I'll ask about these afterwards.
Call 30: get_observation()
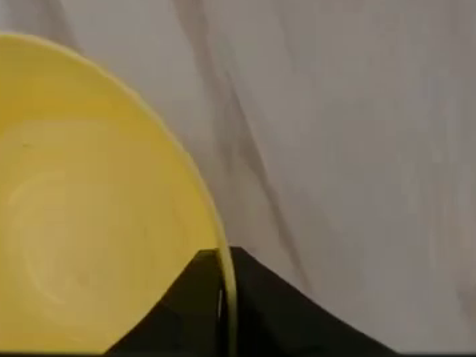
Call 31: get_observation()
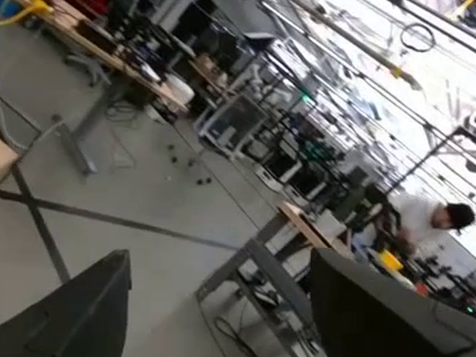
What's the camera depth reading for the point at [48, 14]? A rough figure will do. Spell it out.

one thousand nine hundred seventy-five millimetres

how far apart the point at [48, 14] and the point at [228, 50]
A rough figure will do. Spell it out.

three thousand three hundred ninety-five millimetres

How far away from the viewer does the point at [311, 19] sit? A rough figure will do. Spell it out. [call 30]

one hundred fifty-five millimetres

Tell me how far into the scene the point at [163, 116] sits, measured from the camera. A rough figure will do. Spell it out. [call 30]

one hundred fifty millimetres

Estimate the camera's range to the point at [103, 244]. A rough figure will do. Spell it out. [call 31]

two thousand three hundred thirty-four millimetres

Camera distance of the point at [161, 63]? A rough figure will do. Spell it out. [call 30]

one hundred fifty millimetres

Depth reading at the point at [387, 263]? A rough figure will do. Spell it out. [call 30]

one hundred fifty-five millimetres

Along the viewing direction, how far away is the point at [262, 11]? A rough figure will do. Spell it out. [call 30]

one hundred fifty-four millimetres

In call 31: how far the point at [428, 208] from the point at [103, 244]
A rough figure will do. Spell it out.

one thousand nine hundred sixty-five millimetres

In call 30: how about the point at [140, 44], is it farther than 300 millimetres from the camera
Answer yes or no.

no

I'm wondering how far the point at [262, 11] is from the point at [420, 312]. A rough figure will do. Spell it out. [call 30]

one hundred seventeen millimetres

